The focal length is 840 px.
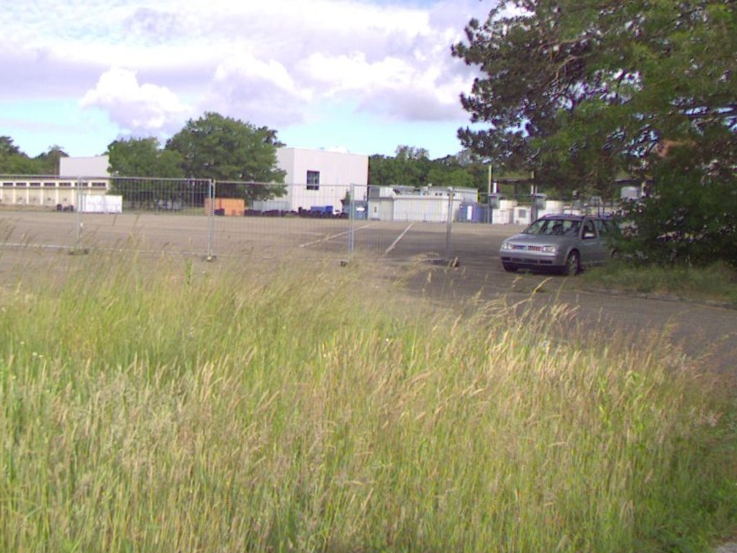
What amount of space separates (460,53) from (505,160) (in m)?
3.76

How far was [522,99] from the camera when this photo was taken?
83.6ft

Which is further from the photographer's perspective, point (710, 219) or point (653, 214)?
point (653, 214)

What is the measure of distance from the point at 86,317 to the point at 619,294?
1413 centimetres

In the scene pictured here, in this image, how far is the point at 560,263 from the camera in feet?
69.9

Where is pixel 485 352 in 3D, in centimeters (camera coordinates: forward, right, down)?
(674, 85, 55)

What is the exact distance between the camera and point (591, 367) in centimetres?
690

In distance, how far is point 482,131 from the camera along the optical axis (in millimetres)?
25930

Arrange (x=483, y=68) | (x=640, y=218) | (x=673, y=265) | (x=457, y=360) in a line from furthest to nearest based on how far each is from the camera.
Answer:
1. (x=483, y=68)
2. (x=640, y=218)
3. (x=673, y=265)
4. (x=457, y=360)

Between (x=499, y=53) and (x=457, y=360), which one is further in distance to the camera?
(x=499, y=53)

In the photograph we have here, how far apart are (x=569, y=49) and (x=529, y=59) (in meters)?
2.14

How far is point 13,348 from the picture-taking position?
4721 millimetres

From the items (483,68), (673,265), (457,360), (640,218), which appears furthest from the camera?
(483,68)

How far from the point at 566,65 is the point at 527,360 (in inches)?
859

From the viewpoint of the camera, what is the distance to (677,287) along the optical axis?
1745 cm

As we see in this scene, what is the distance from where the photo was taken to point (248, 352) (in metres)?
6.30

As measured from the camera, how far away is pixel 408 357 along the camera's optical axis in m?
6.87

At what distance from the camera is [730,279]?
17077mm

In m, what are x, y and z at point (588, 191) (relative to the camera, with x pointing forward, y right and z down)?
(26.34, 6.26, -2.44)

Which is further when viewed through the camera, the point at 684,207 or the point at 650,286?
the point at 684,207

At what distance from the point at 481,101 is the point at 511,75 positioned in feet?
11.2

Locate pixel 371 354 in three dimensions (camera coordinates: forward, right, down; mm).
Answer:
(6597, 3, 573)

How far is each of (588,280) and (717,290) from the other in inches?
112
